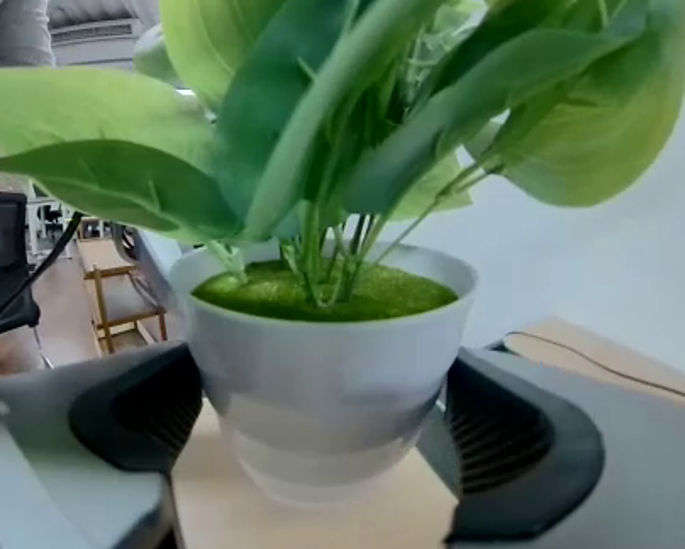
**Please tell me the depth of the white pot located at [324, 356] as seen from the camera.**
About 1.9 inches

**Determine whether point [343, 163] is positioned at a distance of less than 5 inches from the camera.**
Yes

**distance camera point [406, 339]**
About 2.0 inches

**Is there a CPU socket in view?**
No

